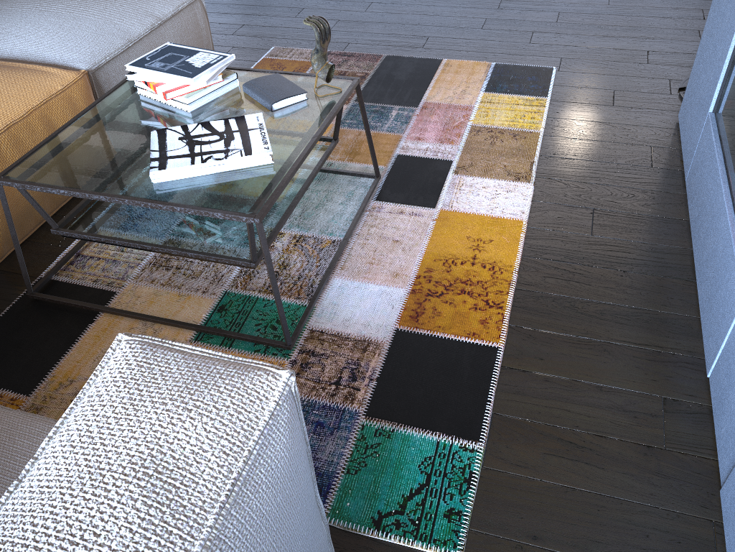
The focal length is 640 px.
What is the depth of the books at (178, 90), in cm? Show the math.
Edges: (135, 86), (222, 79)
Actual span ≈ 26.7 cm
Span in pixels = √((222 − 135)² + (86 − 79)²) = 87 px
Depth = focal length × actual span ÷ span in pixels = 640 × 26.7 ÷ 87 = 196.4 cm
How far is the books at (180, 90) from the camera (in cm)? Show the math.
Edges: (137, 88), (237, 76)
Actual span ≈ 31.0 cm
Span in pixels = √((237 − 137)² + (88 − 76)²) = 101 px
Depth = focal length × actual span ÷ span in pixels = 640 × 31.0 ÷ 101 = 196.4 cm
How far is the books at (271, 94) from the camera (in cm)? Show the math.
Edges: (243, 85), (307, 98)
Actual span ≈ 19.7 cm
Span in pixels = √((307 − 243)² + (98 − 85)²) = 65 px
Depth = focal length × actual span ÷ span in pixels = 640 × 19.7 ÷ 65 = 194.0 cm
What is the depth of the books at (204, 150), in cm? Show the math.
Edges: (149, 164), (270, 144)
Actual span ≈ 32.4 cm
Span in pixels = √((270 − 149)² + (164 − 144)²) = 123 px
Depth = focal length × actual span ÷ span in pixels = 640 × 32.4 ÷ 123 = 168.6 cm
